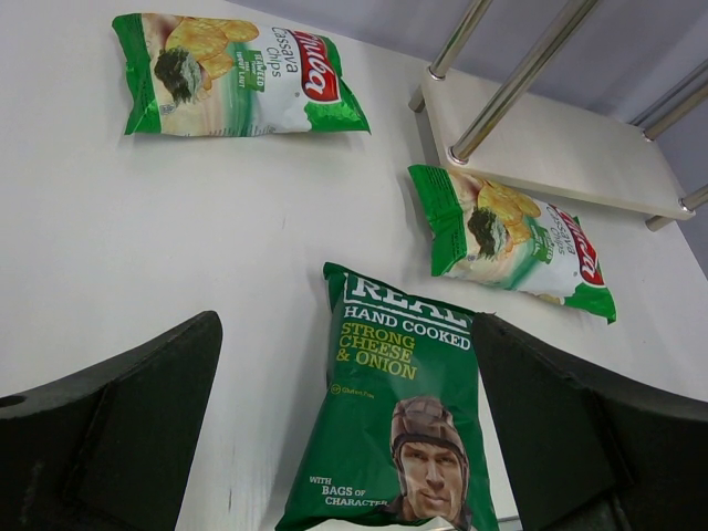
[request] Is the point at (642, 101) more in the foreground than the point at (487, 194)?
A) No
B) Yes
[reply] A
[request] Tell me the depth offset from the point at (303, 184) to the point at (370, 94).
A) 7 cm
B) 13 cm
[reply] B
[request] What is the depth value of the point at (32, 77)?
A) 31 cm
B) 46 cm
[reply] B
[request] Could you check which is nearer to the camera, the point at (72, 290) or the point at (573, 266)?
A) the point at (573, 266)
B) the point at (72, 290)
[reply] B
